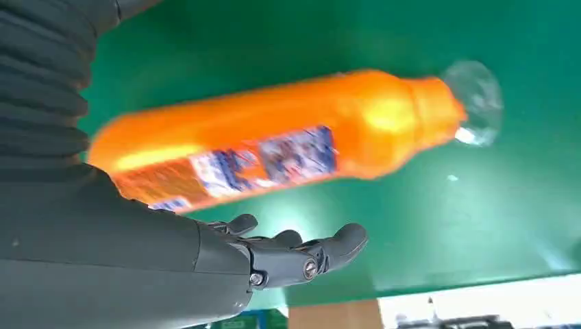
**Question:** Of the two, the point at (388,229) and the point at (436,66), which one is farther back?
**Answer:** The point at (388,229).

